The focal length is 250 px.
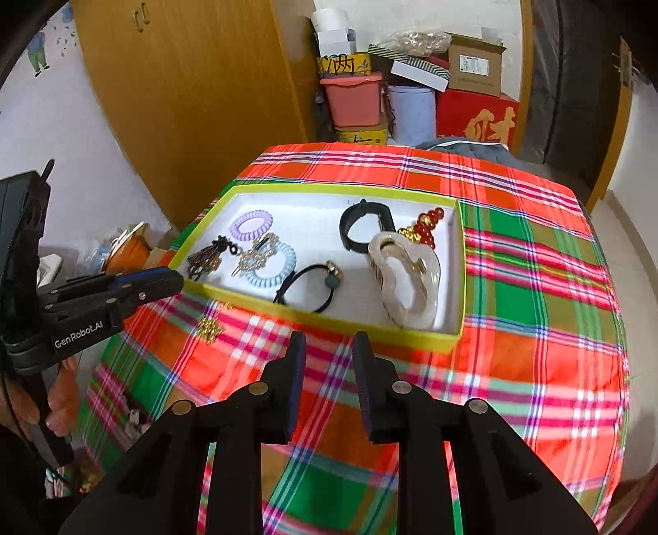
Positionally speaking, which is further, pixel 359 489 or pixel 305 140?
pixel 305 140

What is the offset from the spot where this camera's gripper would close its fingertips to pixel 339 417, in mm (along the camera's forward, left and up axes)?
(30, -7, -63)

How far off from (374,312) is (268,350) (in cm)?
9.2

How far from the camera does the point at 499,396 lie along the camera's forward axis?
14.1cm

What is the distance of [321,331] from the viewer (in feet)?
0.660

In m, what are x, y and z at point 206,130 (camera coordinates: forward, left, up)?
(0.667, 0.402, 0.482)

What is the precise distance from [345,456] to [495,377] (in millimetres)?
125

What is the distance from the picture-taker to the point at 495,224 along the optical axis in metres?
0.239

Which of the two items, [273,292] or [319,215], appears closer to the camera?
[273,292]

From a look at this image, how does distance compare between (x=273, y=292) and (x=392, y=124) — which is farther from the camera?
(x=392, y=124)

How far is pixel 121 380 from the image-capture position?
0.194 m

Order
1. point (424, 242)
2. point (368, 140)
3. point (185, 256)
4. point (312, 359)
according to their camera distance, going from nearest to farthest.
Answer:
point (312, 359) < point (424, 242) < point (185, 256) < point (368, 140)

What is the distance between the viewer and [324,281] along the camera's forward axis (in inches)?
9.01

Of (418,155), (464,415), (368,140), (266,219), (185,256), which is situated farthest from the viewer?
(368,140)

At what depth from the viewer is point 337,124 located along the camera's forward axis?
84.4cm

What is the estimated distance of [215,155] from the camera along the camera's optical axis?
2.462 ft

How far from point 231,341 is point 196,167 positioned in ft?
2.808

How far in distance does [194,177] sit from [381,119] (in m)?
0.772

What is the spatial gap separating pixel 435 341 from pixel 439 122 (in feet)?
3.421

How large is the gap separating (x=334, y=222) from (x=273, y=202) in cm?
9.0

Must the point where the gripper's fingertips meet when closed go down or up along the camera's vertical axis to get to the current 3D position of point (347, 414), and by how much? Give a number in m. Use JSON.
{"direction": "down", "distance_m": 0.061}

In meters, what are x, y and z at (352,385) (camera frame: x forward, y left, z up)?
(0.171, -0.018, -0.079)

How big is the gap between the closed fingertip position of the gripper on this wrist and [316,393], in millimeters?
66

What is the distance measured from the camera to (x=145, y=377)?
0.195m

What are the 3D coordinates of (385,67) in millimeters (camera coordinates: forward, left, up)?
(677, -213, 766)

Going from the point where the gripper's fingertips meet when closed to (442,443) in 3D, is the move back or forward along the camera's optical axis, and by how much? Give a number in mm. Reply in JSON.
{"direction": "back", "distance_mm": 78}

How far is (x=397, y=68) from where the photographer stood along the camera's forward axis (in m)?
0.645
